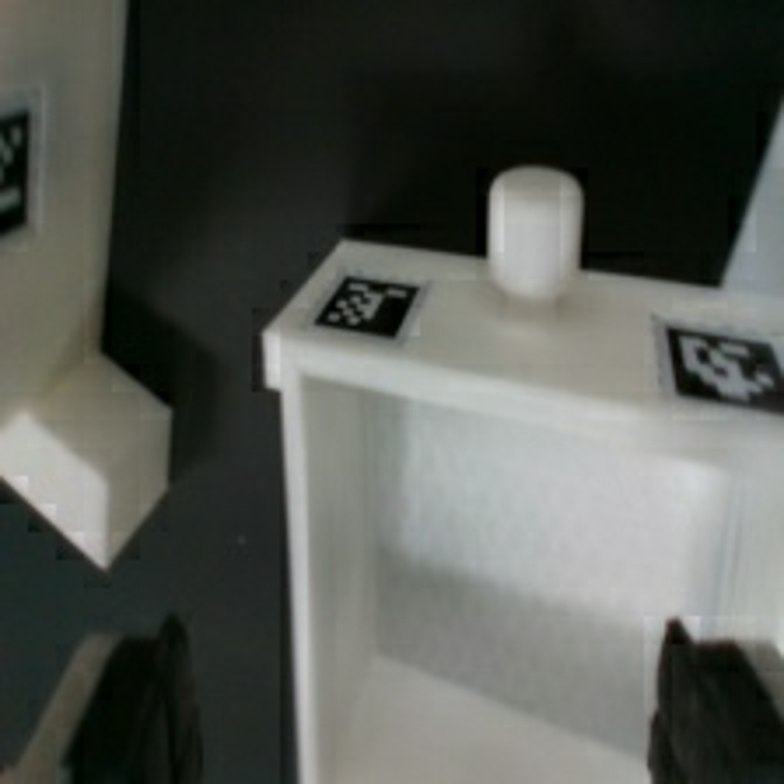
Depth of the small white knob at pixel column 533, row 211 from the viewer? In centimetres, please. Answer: 11.3 cm
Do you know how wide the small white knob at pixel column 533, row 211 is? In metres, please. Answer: 0.018 m
